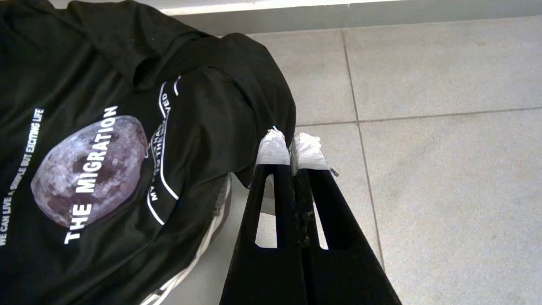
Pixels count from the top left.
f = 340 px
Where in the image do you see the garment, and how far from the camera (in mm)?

<90, 166>, 336 mm

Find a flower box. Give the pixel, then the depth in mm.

The camera can't see the flower box from here.

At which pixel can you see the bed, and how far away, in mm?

This image doesn't seem to have a bed in it.

